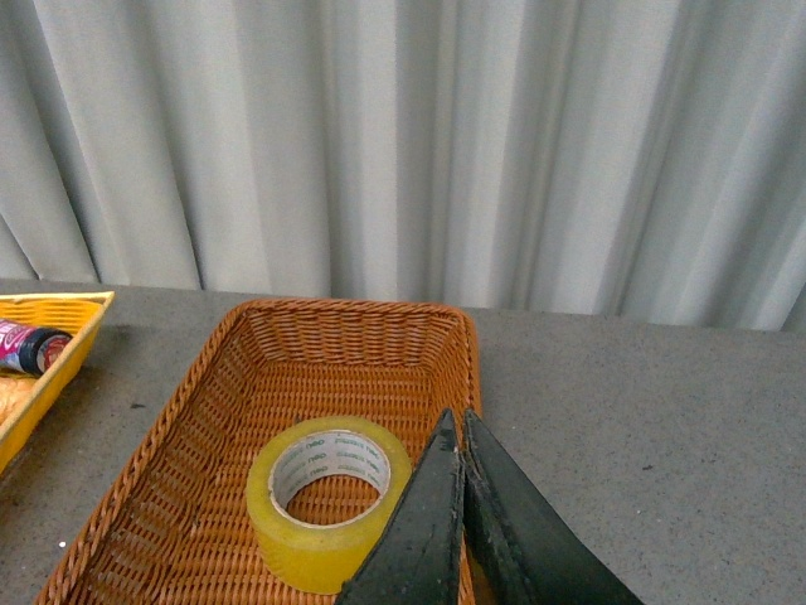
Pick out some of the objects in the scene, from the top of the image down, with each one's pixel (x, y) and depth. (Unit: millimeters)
- white curtain: [635, 159]; 527 mm
- yellow basket: [81, 315]; 528 mm
- dark red bottle: [30, 349]; 467 mm
- orange object: [15, 390]; 440 mm
- brown wicker basket: [174, 526]; 349 mm
- yellow tape roll: [311, 558]; 294 mm

